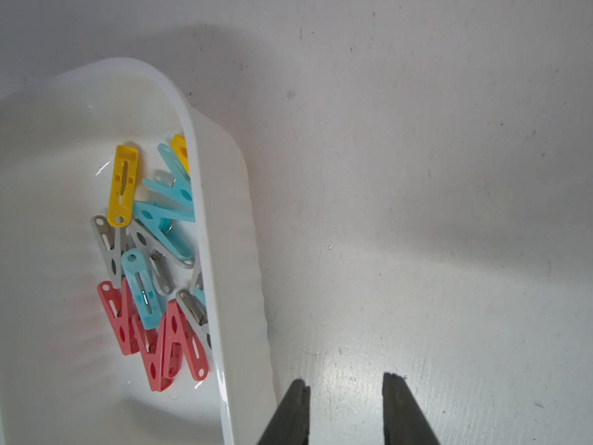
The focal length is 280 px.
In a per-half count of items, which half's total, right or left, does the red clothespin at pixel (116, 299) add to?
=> Left.
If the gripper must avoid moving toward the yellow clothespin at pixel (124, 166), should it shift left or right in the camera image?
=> Right.
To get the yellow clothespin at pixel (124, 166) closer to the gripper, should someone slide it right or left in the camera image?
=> Right.
